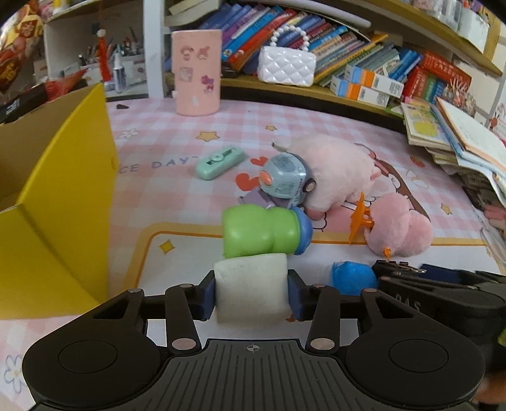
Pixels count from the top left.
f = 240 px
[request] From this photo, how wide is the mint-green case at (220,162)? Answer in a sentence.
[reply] My estimate is 2.8 cm.
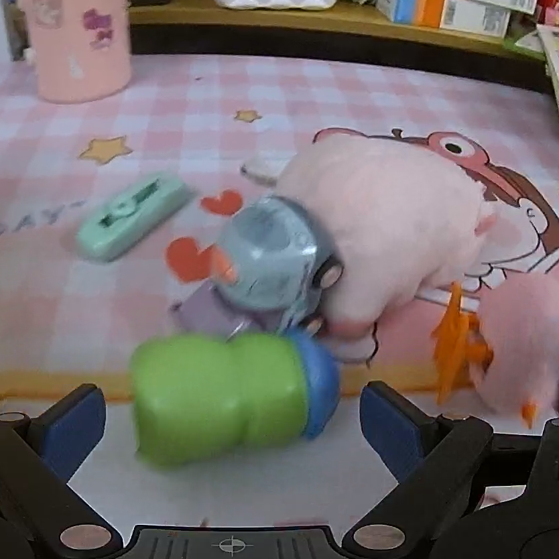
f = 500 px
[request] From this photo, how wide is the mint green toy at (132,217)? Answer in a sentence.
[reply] My estimate is 2.9 cm.
